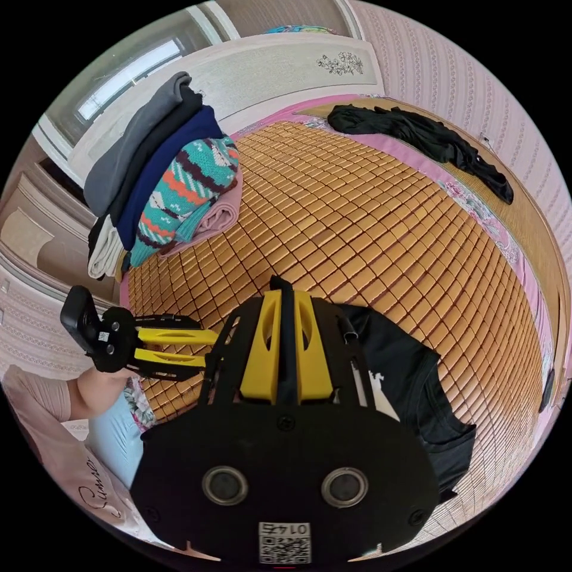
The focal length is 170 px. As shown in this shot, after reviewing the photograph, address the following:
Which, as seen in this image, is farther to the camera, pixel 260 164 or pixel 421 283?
pixel 260 164

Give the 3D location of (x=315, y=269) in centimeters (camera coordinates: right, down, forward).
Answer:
(4.8, -3.5, 25.6)

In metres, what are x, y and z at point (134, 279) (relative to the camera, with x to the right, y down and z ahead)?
(-0.461, -0.036, 0.390)

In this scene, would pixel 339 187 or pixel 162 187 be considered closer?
pixel 162 187

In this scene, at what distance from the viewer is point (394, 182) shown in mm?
276

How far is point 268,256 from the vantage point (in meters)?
0.28

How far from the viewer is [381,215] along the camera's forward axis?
0.26 m

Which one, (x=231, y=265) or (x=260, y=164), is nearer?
(x=231, y=265)

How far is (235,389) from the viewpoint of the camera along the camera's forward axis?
0.06 meters

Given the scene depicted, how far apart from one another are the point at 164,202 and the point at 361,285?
349mm

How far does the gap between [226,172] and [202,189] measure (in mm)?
50

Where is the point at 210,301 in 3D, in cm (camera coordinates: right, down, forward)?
(-13.5, 1.8, 28.6)

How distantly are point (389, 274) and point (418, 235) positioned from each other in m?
0.11

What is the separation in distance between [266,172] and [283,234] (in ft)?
0.77

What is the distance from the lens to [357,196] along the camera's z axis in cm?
28.5

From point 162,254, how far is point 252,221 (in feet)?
0.80

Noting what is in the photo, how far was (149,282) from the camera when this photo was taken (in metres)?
0.36

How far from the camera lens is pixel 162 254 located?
1.133 ft

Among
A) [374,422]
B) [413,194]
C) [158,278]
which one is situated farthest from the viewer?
[158,278]

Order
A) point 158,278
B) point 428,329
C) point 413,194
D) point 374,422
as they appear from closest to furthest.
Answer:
point 374,422 → point 428,329 → point 413,194 → point 158,278

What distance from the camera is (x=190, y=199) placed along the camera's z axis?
23.8 cm

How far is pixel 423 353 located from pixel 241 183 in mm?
502

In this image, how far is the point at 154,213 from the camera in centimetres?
22.3
